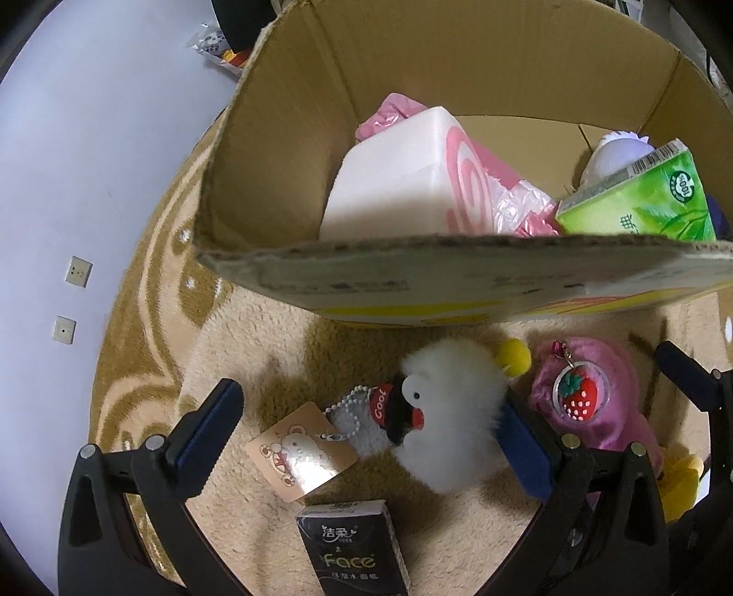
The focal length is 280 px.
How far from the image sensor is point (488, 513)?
0.104 metres

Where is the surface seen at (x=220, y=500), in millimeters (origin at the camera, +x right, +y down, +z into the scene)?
(-92, 130, 131)

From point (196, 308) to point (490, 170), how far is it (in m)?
0.209

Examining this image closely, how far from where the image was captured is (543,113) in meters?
0.135

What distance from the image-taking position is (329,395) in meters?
0.137

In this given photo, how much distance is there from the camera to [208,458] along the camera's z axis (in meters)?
0.069

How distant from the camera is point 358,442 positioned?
0.420 ft

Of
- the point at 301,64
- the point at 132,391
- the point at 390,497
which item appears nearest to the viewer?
the point at 301,64

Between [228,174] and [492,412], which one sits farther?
[492,412]

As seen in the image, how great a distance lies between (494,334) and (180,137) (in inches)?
45.01

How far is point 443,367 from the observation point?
3.64 inches

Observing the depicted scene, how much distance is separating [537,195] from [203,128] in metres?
1.179

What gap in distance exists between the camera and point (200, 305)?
0.183 m

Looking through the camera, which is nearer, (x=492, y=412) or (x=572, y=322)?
(x=492, y=412)

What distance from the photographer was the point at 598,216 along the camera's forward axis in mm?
80

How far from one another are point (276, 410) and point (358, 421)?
46mm

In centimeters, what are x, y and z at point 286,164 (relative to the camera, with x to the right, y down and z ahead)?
(-2.3, -4.0, 7.6)
